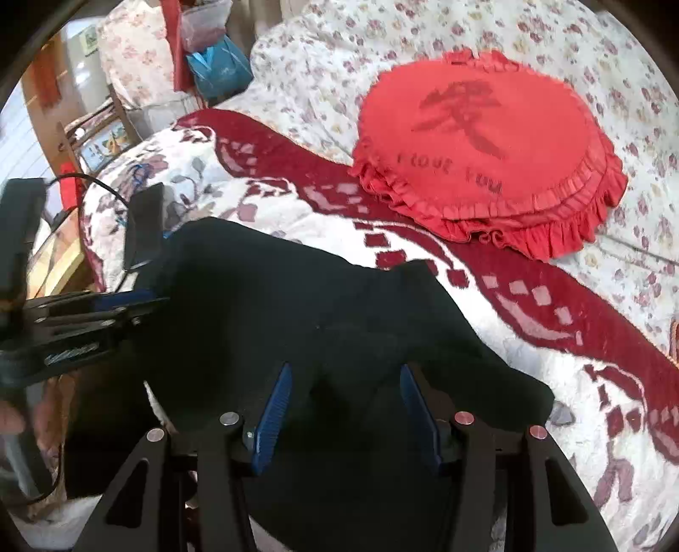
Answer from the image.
[request] distance camera the surface at (231, 150)
Give it in cm. Round it. Tell me briefly.
[reply] The camera depth at the surface at (231, 150) is 41 cm.
[request] From this vantage point, how far off is the surface at (397, 156), in cm? Round it. Tell me briefly.
[reply] The surface at (397, 156) is at a depth of 29 cm.
[request] How far off is the surface at (349, 151) from whoever took this picture, in cm? Round it. Answer in a sentence.
[reply] Along the camera's viewing axis, the surface at (349, 151) is 42 cm out.
[request] What's the camera's distance to the surface at (411, 135), in cm? Round it. Answer in a sentence.
[reply] Judging by eye, the surface at (411, 135) is 27 cm from the camera.
[request] How far into the scene is the surface at (194, 119), counting from the camera, in cm? Round it. Answer in a sentence.
[reply] The distance between the lens and the surface at (194, 119) is 46 cm.
[request] In terms of depth, which comes first from the camera: the surface at (180, 327) or the surface at (286, 134)? Answer in a sentence.
[reply] From the camera's viewpoint, the closer of the surface at (180, 327) and the surface at (286, 134) is the surface at (180, 327).
